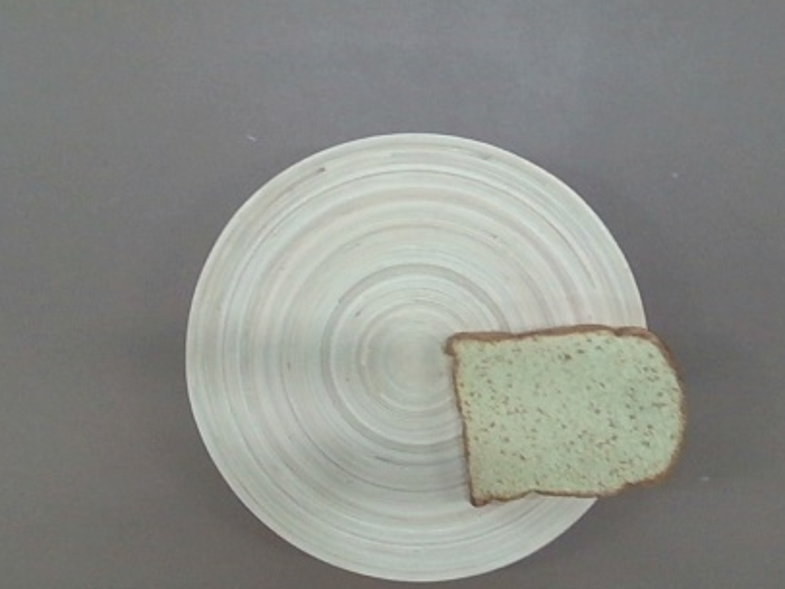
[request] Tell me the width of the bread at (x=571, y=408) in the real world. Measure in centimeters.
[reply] 14.0cm.
